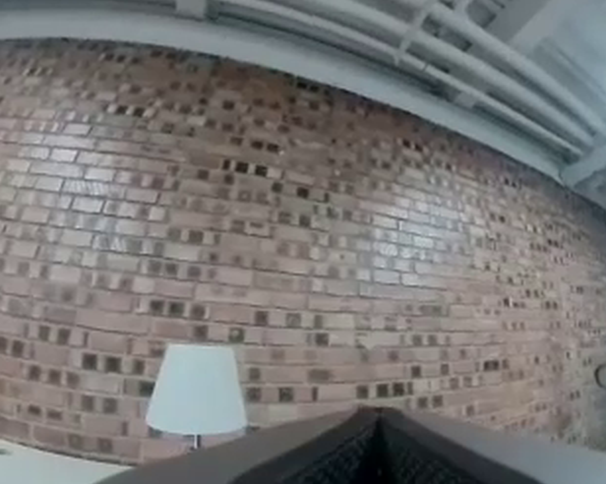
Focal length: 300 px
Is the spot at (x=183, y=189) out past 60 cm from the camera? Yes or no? yes
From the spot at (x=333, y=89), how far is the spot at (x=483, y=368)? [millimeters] 1499 mm
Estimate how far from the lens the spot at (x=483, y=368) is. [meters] 1.044 m
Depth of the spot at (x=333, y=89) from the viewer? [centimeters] 141.4 cm
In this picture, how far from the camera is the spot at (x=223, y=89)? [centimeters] 124.8 cm
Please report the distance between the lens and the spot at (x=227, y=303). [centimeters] 94.0 cm
